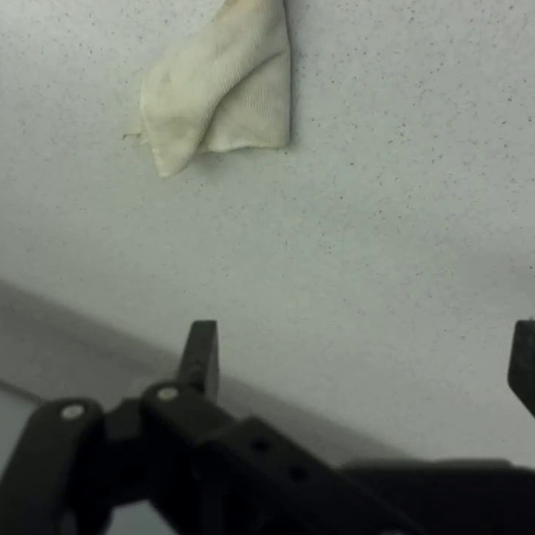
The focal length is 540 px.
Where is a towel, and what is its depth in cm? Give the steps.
Position in the image: (215, 86)
Opposite edges: (141, 88), (290, 88)
Size in the image = 290 - 141 = 149 px
Real size ≈ 12.2 cm
Depth = focal length × real size / size in the image = 540 × 12.2 / 149 = 44.2 cm
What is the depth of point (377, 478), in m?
0.09
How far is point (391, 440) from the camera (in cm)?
70.6
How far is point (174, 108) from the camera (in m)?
0.45
